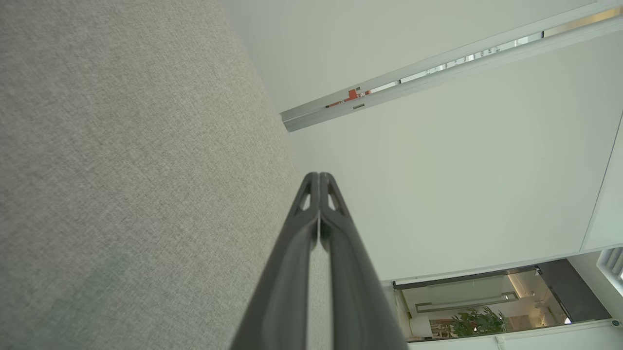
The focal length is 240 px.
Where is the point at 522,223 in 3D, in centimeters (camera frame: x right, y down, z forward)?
(82.8, 22.2, 90.4)

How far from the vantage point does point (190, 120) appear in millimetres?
214

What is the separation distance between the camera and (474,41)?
1.965 feet

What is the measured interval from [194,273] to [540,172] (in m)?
1.05

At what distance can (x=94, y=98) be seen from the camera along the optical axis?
145mm

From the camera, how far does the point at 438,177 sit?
841mm

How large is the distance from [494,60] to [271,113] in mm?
623

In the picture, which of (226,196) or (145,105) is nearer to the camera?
(145,105)

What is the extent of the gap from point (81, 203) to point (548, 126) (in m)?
1.02

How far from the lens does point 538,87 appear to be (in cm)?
63.3

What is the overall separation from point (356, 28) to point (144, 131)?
610mm

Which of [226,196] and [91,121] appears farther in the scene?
[226,196]

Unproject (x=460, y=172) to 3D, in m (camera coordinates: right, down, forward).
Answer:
(0.519, 0.018, 0.819)

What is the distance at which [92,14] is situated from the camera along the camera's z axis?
0.509 feet

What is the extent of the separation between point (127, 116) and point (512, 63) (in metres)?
0.84

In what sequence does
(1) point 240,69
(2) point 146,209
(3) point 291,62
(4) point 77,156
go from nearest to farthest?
(4) point 77,156
(2) point 146,209
(1) point 240,69
(3) point 291,62

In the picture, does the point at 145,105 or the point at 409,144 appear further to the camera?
the point at 409,144

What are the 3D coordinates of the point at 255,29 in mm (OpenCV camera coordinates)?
(-152, -376, 646)

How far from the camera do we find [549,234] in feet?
2.99

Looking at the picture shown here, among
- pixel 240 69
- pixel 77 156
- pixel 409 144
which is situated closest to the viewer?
pixel 77 156

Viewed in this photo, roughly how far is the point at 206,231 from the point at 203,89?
0.464 ft

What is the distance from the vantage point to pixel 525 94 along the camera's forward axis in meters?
0.65

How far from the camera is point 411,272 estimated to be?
116.7cm
